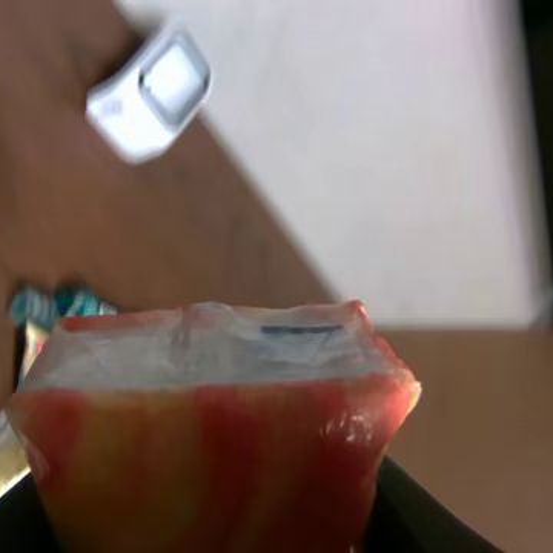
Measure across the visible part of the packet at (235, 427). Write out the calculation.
Physical span: about 5.0 cm
Endpoints: (14, 427), (398, 427)
Span in pixels = 398 - 14 = 384 px
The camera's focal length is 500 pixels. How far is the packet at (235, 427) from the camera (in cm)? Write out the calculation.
Distance from the camera = focal length * physical span / span in pixels = 500 * 5.0 / 384 = 6.5 cm
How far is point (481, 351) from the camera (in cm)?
95.6
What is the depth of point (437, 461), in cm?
88.4
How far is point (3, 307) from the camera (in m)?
0.445
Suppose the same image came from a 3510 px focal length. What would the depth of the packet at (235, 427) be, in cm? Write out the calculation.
Distance from the camera = focal length * physical span / span in pixels = 3510 * 5.0 / 384 = 45.7 cm
